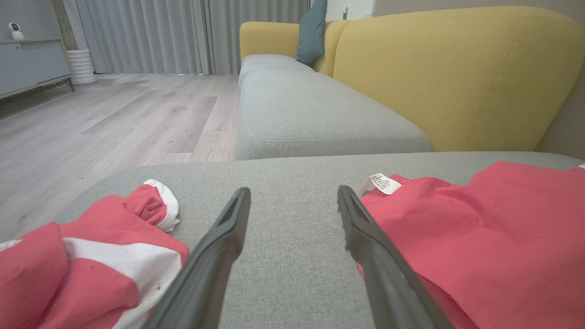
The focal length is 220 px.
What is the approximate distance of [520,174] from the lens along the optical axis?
257 mm

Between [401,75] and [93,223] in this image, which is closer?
[93,223]

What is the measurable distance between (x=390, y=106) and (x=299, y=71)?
0.745 metres

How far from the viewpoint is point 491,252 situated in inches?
7.16

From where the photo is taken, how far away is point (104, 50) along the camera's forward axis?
9.658ft

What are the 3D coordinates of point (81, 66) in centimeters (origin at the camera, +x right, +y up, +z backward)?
(-234.4, 120.6, -234.8)

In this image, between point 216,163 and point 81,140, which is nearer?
point 216,163

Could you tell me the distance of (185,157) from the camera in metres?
1.130

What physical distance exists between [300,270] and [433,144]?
672mm

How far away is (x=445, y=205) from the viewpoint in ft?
0.745

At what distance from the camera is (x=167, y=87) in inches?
95.98

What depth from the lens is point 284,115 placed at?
639mm

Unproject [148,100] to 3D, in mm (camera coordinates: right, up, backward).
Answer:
(-1311, 672, -1992)

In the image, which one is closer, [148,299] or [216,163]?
[148,299]

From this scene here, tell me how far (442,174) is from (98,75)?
4183 millimetres

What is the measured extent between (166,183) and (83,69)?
320.8 cm

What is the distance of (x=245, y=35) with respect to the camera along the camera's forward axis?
2.439 m

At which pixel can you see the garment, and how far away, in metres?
(480,237), 0.201 metres
